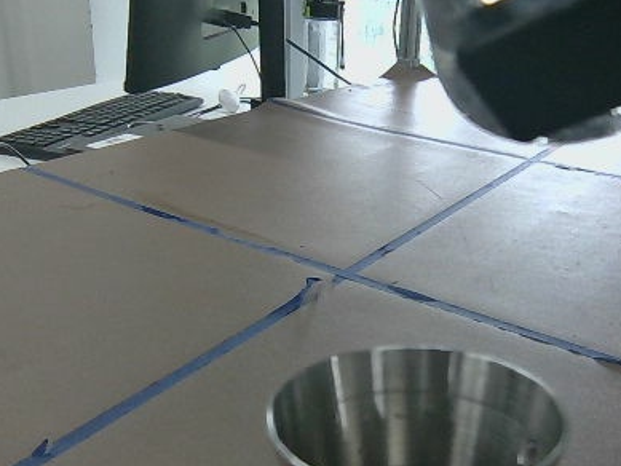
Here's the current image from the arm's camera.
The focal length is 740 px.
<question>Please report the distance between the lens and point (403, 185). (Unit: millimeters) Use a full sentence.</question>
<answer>The z-distance from the camera to point (403, 185) is 767 millimeters.</answer>
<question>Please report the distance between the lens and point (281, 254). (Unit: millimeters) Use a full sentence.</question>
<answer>The z-distance from the camera to point (281, 254) is 596 millimeters.</answer>
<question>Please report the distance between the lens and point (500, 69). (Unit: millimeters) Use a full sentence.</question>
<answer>The z-distance from the camera to point (500, 69) is 95 millimeters.</answer>
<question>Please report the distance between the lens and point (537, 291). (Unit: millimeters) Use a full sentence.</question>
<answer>The z-distance from the camera to point (537, 291) is 544 millimeters.</answer>
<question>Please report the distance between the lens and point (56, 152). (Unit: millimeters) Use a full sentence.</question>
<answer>The z-distance from the camera to point (56, 152) is 1138 millimeters.</answer>
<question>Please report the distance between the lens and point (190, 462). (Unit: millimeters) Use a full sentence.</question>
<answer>The z-distance from the camera to point (190, 462) is 361 millimeters.</answer>
